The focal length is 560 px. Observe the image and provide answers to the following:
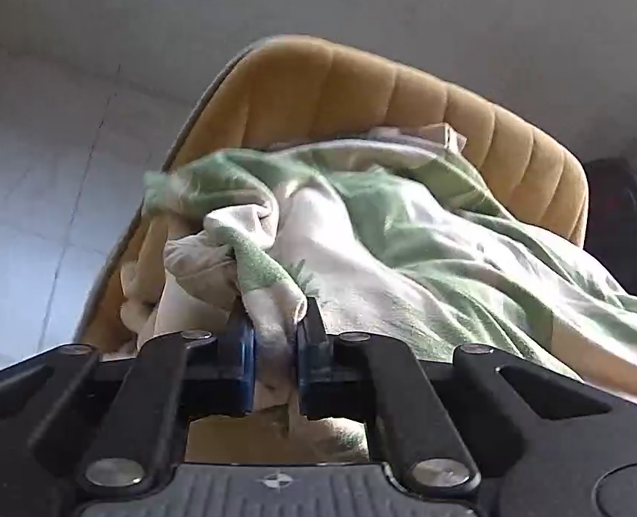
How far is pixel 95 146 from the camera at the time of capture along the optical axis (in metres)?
1.221

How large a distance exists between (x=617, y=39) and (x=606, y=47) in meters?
0.044

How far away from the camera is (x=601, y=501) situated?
0.057m

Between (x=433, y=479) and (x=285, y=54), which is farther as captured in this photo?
(x=285, y=54)

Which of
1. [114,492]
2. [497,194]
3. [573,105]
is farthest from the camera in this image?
[573,105]

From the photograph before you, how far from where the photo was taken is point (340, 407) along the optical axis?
10.7 centimetres

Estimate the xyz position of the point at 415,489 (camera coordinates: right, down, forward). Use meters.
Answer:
(0.012, 0.028, 0.064)

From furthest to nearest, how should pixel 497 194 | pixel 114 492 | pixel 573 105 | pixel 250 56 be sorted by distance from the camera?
pixel 573 105 > pixel 497 194 > pixel 250 56 > pixel 114 492

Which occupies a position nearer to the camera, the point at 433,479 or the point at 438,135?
the point at 433,479

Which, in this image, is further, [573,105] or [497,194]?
[573,105]

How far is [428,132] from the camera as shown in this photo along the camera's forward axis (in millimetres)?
392

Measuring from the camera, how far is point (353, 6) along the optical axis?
1.366 m

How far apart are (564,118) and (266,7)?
103.3 cm

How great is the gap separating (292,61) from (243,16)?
110.8 cm

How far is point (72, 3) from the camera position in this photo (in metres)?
1.240

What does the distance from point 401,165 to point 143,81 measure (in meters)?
1.257

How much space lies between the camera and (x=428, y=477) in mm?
66

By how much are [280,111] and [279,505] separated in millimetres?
339

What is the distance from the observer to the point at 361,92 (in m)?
0.387

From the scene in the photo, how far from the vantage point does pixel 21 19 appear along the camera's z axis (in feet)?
4.085

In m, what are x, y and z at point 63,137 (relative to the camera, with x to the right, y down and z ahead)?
(-0.586, -0.268, 1.188)

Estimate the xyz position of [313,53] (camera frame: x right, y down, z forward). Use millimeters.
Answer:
(-2, -141, 372)

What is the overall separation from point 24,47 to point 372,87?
1.317 metres
